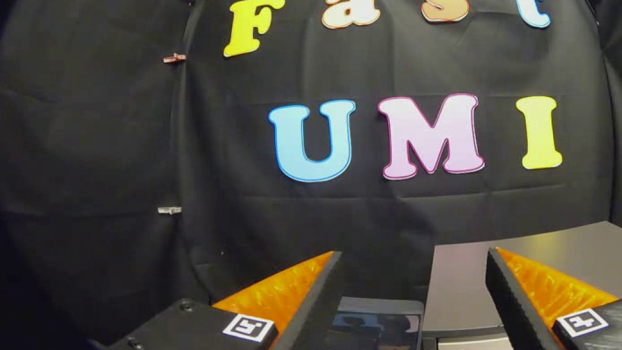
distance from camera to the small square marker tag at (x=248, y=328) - 8 cm
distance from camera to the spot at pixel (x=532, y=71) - 77 cm
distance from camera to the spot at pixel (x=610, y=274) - 22 cm
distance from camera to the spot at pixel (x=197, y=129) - 120 cm
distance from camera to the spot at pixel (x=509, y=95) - 81 cm
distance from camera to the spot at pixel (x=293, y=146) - 107 cm
